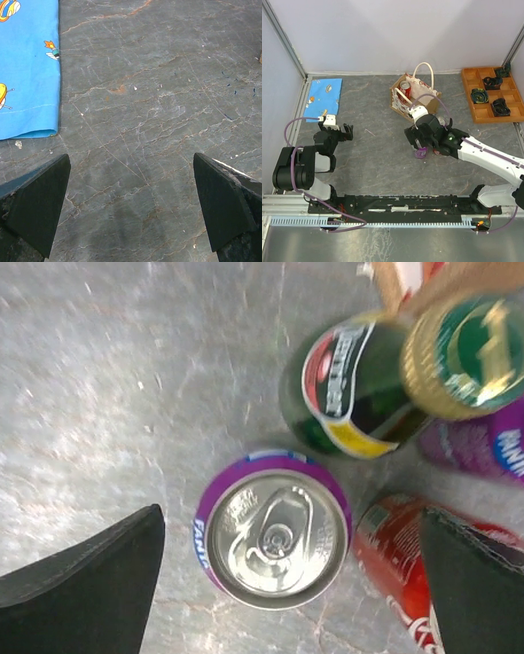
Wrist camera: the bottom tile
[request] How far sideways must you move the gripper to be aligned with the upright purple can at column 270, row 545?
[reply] Around 7mm left.
